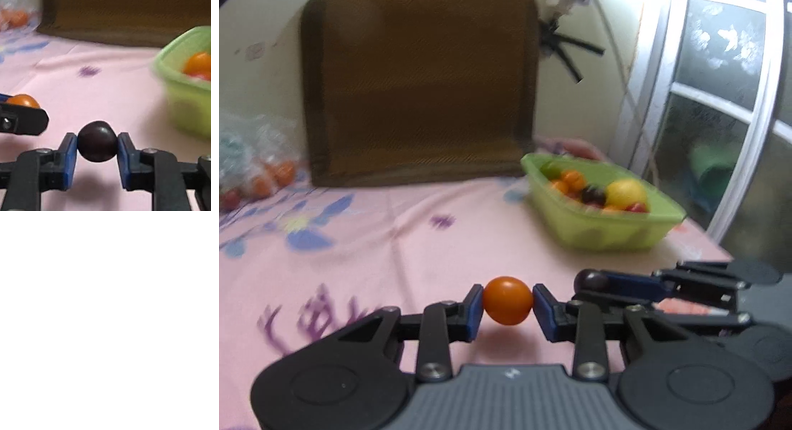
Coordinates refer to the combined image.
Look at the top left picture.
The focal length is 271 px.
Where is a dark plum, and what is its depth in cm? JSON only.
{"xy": [97, 141], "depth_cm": 13.5}
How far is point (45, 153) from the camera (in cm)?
10.1
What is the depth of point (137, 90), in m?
0.28
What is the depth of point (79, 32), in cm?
45.5
